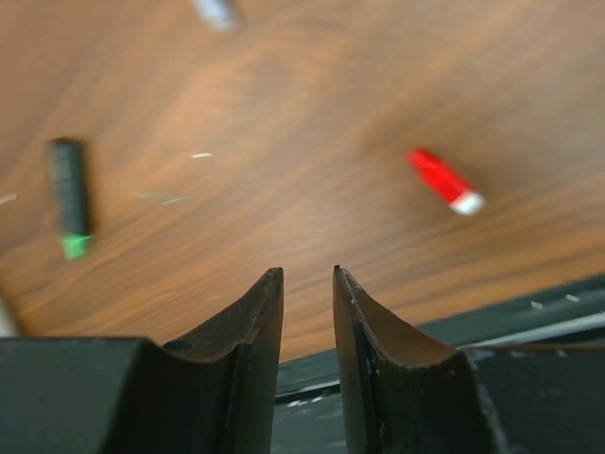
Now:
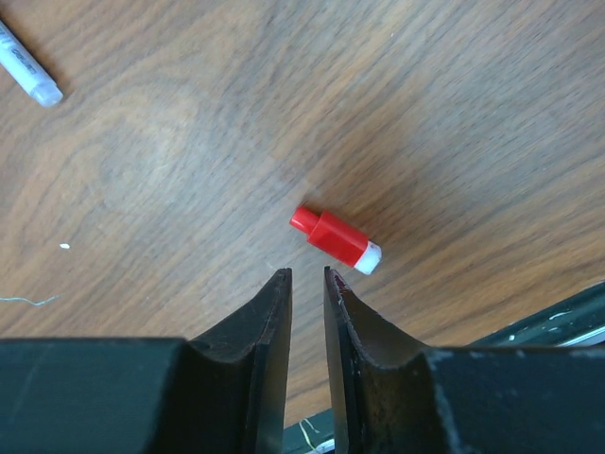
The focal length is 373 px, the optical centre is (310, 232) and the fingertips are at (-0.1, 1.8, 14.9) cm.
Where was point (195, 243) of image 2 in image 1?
[312, 166]
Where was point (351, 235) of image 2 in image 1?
[452, 178]
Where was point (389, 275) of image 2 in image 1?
[479, 217]
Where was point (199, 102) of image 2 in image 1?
[344, 46]
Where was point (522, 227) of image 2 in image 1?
out of view
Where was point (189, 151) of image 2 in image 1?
[327, 86]
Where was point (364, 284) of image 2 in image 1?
[454, 223]
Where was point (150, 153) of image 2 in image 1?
[294, 84]
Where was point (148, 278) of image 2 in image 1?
[265, 192]
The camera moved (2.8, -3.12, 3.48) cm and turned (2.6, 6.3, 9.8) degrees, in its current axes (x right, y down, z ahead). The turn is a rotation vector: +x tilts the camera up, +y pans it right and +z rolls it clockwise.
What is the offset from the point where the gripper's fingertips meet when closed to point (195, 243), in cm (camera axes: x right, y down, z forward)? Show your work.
Match in image 1: (312, 166)
Lens distortion: small
Corrected for the turn = (312, 166) rotated by (-2.6, -6.3, -9.8) degrees = (261, 187)
Shift in x = 261 - 195 = 66 px
Pixels from centre = 261 - 310 = -49 px
Depth = (focal length * move right - pixels from centre * move ahead) / shift = (373 * 2.8 - (-49) * 3.48) / 66 = (1044.4 - (-170.52)) / 66 = 1214.92 / 66 = 18.4 cm
Right of the camera = (x - centre x) * depth / focal length = (195 - 310) * 18.4 / 373 = -5.7 cm
Down from the camera = (y - centre y) * depth / focal length = (243 - 232) * 18.4 / 373 = 0.5 cm
Offset = (right, down, depth) - fingertips = (-5.7, 0.5, 18.4) - (-0.1, 1.8, 14.9) = (-5.6, -1.3, 3.5) cm
Between the fingers? no
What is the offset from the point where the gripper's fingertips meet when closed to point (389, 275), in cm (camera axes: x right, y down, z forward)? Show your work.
Match in image 1: (479, 217)
Lens distortion: small
Corrected for the turn = (479, 217) rotated by (-2.6, -6.3, -9.8) degrees = (428, 210)
Shift in y = 210 - 275 = -65 px
Pixels from centre = 210 - 232 = -22 px
Depth = (focal length * move down - pixels from centre * move ahead) / shift = (373 * (-3.12) - (-22) * 3.48) / (-65) = (-1163.76 - (-76.56)) / (-65) = -1087.2 / (-65) = 16.7 cm
Right of the camera = (x - centre x) * depth / focal length = (389 - 310) * 16.7 / 373 = 3.5 cm
Down from the camera = (y - centre y) * depth / focal length = (275 - 232) * 16.7 / 373 = 1.9 cm
Offset = (right, down, depth) - fingertips = (3.5, 1.9, 16.7) - (-0.1, 1.8, 14.9) = (3.6, 0.1, 1.8) cm
Between the fingers? maybe
